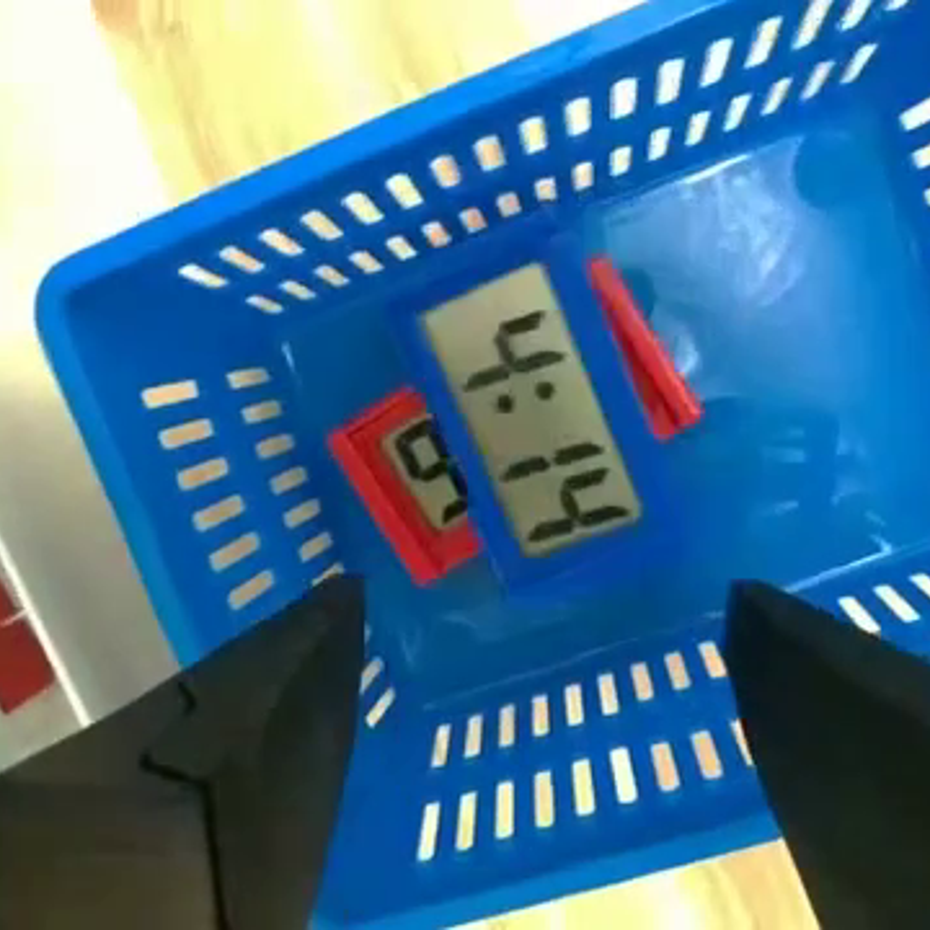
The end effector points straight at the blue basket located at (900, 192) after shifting 6.9 cm to the right and 5.0 cm up.
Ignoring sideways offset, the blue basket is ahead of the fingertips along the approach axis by 6.7 cm.
